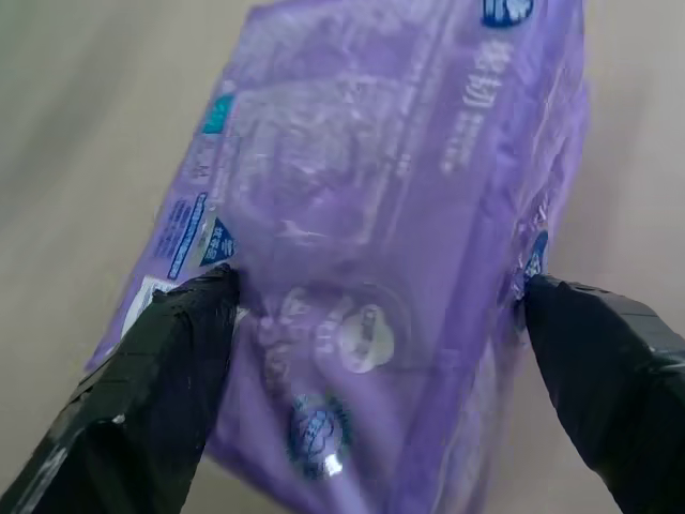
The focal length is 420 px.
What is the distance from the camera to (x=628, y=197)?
118 mm

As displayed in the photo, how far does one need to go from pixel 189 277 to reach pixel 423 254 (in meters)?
0.06

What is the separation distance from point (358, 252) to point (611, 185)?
0.09 m

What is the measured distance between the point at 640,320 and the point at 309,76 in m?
0.09

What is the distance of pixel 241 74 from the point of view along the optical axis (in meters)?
0.12

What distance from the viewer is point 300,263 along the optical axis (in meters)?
0.09

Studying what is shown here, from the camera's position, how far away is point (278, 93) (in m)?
0.11

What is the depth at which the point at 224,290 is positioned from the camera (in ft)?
0.31

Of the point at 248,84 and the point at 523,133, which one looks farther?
the point at 248,84

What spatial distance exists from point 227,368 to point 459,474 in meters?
0.05

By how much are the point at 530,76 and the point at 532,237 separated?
0.104 feet

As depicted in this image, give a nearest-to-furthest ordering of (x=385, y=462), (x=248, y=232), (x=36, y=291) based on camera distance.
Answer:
(x=385, y=462) < (x=248, y=232) < (x=36, y=291)

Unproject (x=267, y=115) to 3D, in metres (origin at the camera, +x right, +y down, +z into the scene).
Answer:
(-0.018, -0.037, 0.111)

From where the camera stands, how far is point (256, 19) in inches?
5.04

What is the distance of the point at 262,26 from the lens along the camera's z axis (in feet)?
0.41

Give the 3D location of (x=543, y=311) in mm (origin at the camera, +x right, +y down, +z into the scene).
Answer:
(41, 11, 84)

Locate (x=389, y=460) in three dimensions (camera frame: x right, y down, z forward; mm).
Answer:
(10, 37, 77)

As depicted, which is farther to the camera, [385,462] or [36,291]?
[36,291]

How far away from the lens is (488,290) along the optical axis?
76 mm

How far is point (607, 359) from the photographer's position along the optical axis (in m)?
0.07

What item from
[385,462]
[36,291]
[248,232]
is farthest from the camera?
[36,291]

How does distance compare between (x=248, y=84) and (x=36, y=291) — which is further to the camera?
(x=36, y=291)

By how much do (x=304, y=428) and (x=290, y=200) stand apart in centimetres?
4.9
